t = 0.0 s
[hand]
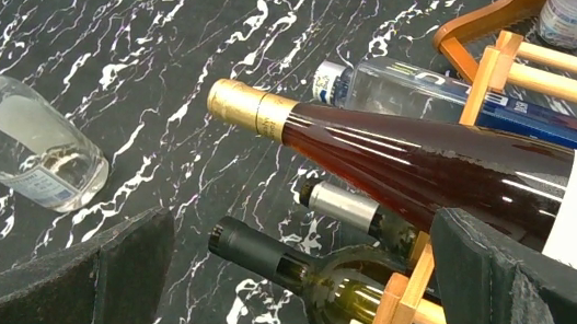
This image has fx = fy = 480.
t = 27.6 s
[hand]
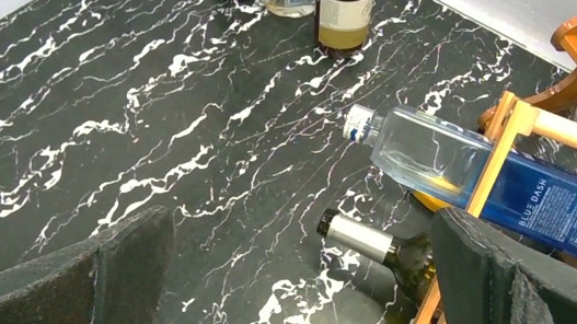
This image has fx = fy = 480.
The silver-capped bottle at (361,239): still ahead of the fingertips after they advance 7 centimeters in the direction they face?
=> yes
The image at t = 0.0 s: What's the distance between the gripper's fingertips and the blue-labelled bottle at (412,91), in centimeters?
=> 22 centimeters
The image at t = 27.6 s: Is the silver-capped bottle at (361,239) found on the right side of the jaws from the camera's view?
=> yes
